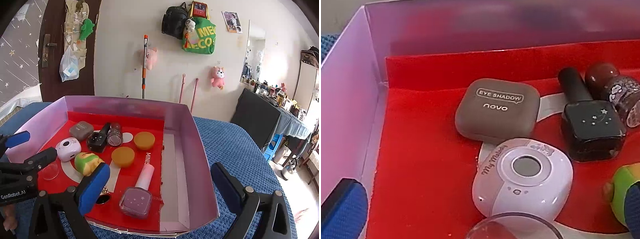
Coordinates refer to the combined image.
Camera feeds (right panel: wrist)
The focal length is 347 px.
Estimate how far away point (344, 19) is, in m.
1.357
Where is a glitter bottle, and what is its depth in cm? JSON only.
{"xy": [626, 95], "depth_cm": 20.9}
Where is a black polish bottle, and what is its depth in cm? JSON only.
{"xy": [589, 123], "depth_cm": 19.6}
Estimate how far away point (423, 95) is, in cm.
24.7
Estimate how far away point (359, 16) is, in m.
0.218
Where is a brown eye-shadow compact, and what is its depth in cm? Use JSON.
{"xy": [497, 107], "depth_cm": 21.0}
